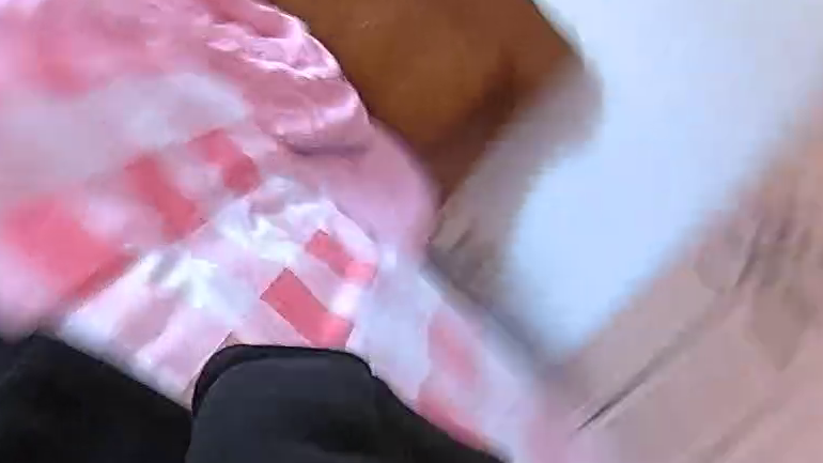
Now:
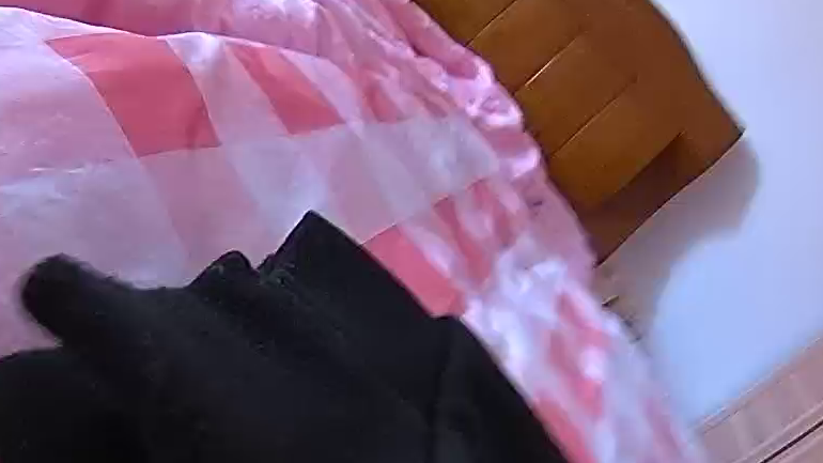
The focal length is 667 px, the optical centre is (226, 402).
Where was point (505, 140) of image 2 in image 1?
[316, 91]
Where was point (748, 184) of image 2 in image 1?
[595, 100]
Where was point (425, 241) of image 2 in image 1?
[94, 204]
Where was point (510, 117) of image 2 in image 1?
[326, 67]
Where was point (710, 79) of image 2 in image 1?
[543, 4]
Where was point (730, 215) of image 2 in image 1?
[579, 136]
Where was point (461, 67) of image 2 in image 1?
[271, 26]
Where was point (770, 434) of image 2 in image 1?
[649, 348]
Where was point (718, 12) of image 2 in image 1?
out of view
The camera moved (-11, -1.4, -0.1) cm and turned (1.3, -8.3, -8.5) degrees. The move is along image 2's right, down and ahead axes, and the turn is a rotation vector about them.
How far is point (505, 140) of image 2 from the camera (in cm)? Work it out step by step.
Match in image 1: (316, 91)
Lens distortion: too large to triangulate
Depth by eye ~ 108.6 cm
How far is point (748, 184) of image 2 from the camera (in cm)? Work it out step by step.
Match in image 1: (595, 100)
Lens distortion: too large to triangulate
Depth by eye ~ 131.9 cm
